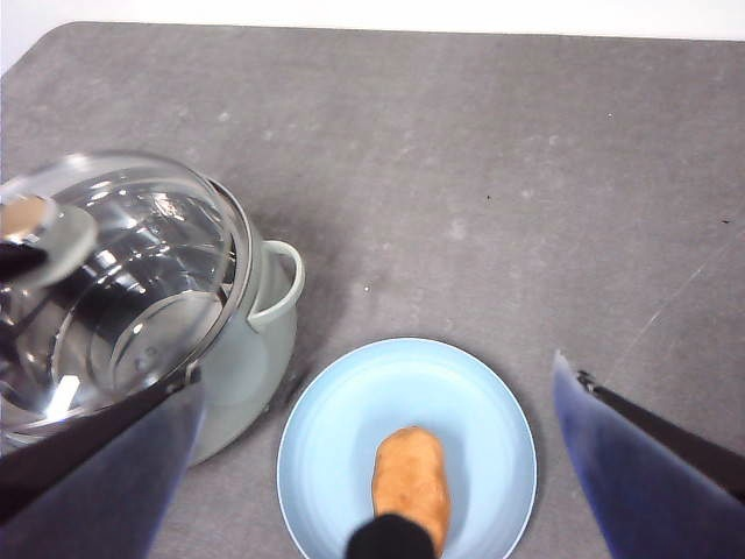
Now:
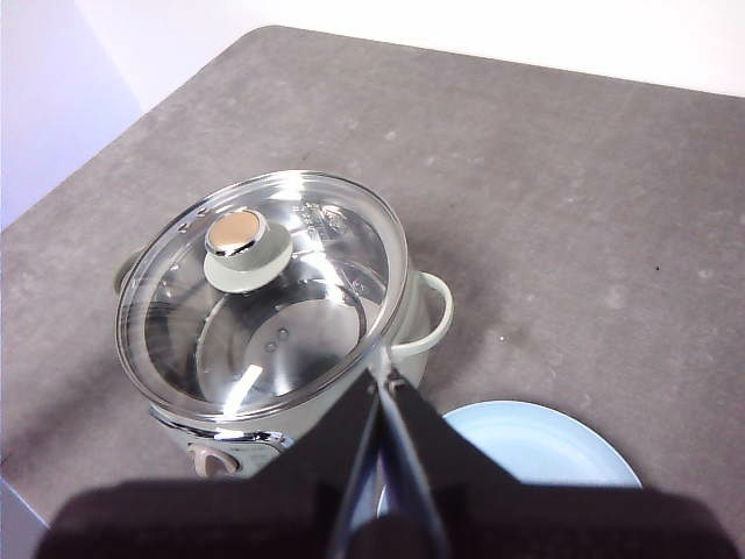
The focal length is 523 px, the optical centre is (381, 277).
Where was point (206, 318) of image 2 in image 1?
[56, 335]
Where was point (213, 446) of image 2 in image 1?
hidden
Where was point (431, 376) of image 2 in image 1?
[307, 339]
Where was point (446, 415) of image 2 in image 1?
[326, 369]
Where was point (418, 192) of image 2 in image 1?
[262, 168]
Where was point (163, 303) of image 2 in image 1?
[3, 331]
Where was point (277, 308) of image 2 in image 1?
[135, 313]
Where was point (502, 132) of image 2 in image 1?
[332, 97]
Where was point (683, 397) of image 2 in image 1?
[526, 301]
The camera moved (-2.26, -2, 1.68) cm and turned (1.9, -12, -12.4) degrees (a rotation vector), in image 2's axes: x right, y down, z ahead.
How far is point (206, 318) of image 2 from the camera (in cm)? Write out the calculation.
Match in image 1: (56, 335)
Lens distortion: small
Corrected for the turn = (56, 335) rotated by (-1.9, 12, 12.4) degrees = (185, 293)
Shift in y = 293 - 318 = -25 px
Pixels from centre = 293 - 277 = 16 px
Depth = (focal length * move down - pixels from centre * move ahead) / shift = (523 * (-2) - 16 * 1.68) / (-25) = (-1046 - 26.88) / (-25) = -1072.88 / (-25) = 42.9 cm
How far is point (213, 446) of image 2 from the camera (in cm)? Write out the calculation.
Match in image 1: hidden, so can't triangulate
Depth ≈ 34.1 cm
